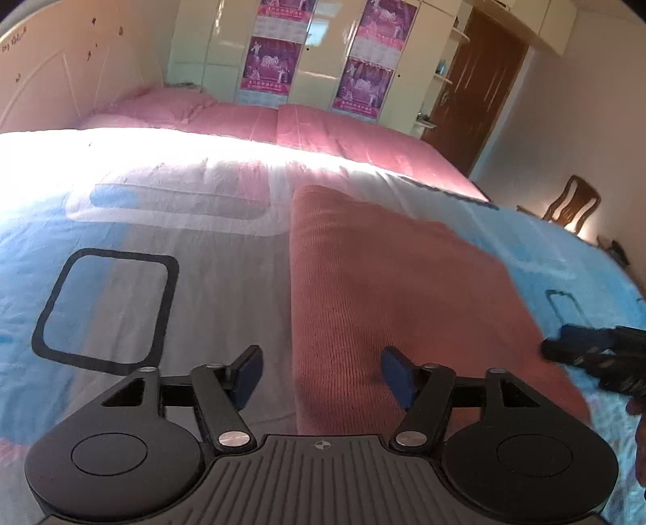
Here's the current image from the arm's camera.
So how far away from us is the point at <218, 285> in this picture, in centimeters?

around 24.0 centimeters

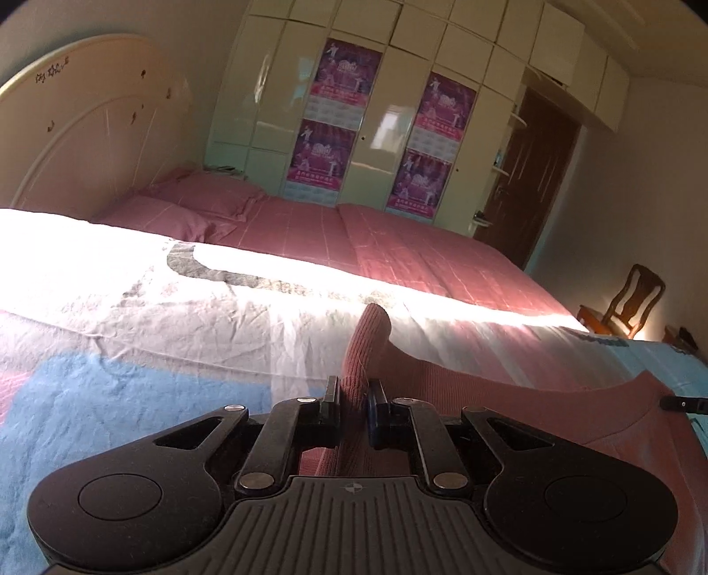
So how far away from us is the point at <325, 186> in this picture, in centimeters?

around 227.5 centimeters

